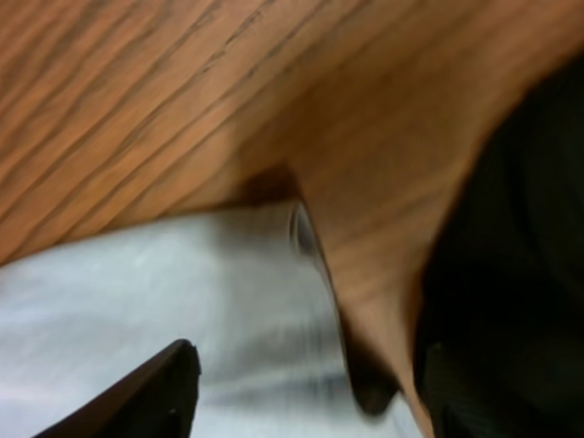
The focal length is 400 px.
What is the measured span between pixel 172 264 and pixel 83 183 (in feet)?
0.157

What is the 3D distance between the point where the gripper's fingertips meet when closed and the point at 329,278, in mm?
75

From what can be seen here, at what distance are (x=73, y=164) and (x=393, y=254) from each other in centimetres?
13.2

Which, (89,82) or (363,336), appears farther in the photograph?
(363,336)

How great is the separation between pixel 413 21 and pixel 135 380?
0.423 feet

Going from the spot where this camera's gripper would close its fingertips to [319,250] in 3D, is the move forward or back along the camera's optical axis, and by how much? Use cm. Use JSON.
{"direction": "forward", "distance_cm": 6.9}

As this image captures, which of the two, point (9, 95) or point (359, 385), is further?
point (359, 385)

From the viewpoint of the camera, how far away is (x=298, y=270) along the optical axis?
168mm

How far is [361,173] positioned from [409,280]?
5.2cm

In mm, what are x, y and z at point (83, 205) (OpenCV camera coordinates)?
(-85, -6, 164)

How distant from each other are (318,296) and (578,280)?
10.5cm

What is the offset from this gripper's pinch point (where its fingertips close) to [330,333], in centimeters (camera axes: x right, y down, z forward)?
(1.3, 1.8, 8.5)

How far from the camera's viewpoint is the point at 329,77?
0.137 meters

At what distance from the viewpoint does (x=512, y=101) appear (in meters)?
0.134

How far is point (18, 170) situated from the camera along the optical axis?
16.0 cm

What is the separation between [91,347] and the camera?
0.194m

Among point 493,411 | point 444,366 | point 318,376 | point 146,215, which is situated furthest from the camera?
point 318,376

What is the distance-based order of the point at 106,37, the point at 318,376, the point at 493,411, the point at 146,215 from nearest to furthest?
the point at 493,411
the point at 106,37
the point at 146,215
the point at 318,376

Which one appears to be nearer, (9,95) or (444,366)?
(444,366)

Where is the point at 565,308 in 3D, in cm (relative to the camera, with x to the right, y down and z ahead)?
(11.1, 3.7, 15.5)

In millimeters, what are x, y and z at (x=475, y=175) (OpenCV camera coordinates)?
(69, -16, 144)

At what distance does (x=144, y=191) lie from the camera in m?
0.159

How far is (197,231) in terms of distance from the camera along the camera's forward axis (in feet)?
0.540

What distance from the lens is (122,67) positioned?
0.465ft

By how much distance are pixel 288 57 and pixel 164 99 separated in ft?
0.155

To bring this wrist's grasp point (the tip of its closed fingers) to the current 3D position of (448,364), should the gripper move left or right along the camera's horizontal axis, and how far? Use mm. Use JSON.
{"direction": "right", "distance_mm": 28}

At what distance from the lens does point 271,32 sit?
133mm
